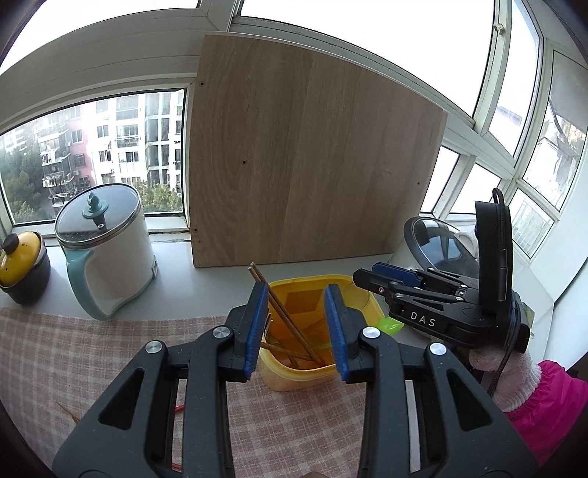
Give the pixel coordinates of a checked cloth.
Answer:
[92, 353]

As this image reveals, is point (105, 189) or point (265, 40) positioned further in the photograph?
point (105, 189)

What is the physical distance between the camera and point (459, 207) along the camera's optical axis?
0.927 meters

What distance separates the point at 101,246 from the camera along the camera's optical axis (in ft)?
0.716

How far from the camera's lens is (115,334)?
248mm

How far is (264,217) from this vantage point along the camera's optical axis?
1.324ft

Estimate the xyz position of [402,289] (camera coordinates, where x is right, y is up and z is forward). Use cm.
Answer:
(8.6, -4.6, 16.3)

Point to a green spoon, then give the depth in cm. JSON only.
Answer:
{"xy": [389, 325], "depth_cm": 22.4}

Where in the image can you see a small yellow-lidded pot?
(22, 265)

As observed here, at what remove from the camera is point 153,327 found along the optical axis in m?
0.284

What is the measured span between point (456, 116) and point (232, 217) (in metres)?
0.747

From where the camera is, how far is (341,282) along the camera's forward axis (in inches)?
11.04

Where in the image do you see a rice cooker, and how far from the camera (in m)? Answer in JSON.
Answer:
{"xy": [437, 239], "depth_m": 0.443}

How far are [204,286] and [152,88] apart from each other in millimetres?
373

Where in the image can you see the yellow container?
[362, 294]

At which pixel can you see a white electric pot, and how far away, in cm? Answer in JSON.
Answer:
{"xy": [107, 250], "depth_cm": 23.0}

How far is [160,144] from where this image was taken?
0.373 m

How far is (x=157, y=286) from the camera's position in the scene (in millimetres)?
350

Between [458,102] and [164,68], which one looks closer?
[164,68]

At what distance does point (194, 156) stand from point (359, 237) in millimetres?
386

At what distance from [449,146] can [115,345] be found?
0.996 meters

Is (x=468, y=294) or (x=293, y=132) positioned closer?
(x=468, y=294)

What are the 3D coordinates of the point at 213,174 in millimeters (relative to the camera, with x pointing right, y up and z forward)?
(-129, 92, 333)
